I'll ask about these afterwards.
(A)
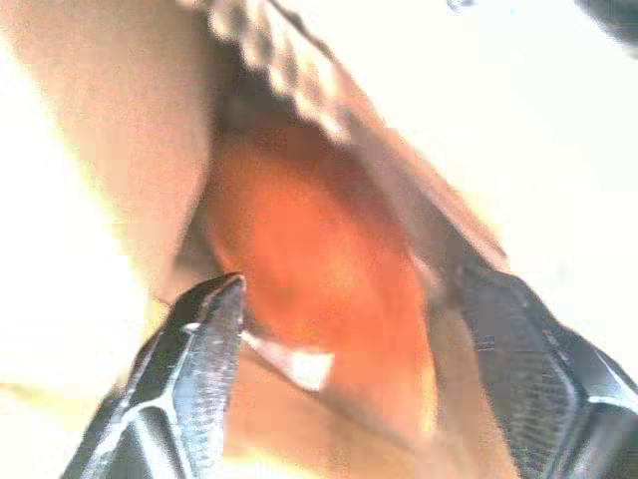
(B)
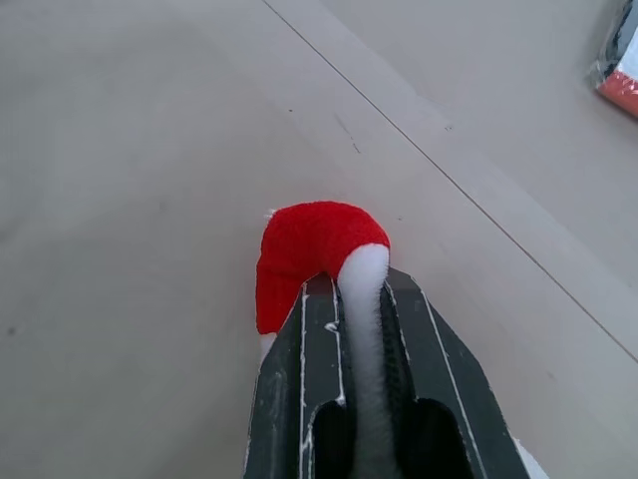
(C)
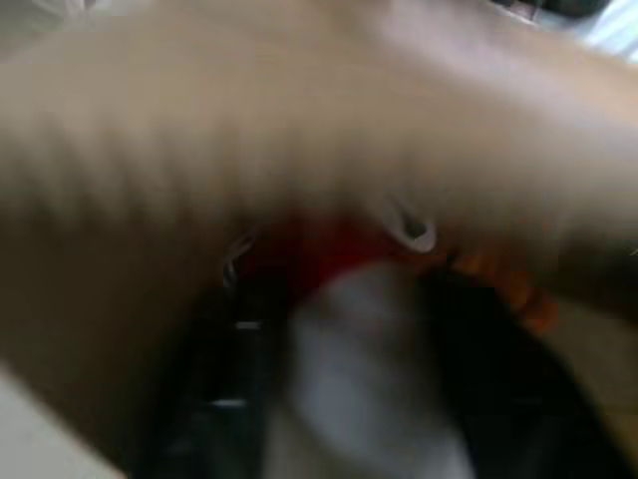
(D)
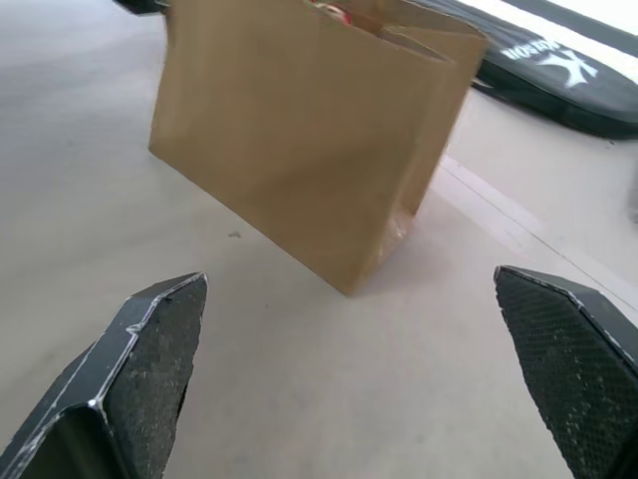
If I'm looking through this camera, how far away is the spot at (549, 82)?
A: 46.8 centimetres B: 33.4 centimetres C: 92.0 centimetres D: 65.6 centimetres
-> A
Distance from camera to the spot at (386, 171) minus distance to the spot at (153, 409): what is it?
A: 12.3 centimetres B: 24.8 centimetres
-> A
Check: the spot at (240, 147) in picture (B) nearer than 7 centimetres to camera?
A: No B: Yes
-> A
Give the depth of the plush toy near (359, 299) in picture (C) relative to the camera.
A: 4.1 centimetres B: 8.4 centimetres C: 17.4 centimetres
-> B
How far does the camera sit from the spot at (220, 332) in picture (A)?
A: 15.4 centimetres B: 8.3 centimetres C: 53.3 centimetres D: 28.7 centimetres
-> B
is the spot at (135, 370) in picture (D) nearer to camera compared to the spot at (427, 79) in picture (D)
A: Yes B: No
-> A
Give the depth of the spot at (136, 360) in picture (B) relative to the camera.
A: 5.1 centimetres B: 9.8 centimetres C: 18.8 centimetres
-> B
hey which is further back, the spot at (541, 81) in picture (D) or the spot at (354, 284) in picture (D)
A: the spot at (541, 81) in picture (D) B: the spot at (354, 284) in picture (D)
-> A
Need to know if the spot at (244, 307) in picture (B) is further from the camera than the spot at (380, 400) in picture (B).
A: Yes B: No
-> A
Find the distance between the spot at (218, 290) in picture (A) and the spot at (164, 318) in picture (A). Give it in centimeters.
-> 1.3 centimetres.
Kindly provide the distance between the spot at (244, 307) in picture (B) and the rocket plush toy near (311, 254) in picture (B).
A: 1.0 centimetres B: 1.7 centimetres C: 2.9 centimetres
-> C
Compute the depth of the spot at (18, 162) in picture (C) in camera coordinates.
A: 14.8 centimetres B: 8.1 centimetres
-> B
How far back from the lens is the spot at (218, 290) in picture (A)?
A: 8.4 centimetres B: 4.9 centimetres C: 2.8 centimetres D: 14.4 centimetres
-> A
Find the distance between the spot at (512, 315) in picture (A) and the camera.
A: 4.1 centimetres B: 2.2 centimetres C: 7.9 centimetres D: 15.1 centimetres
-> C
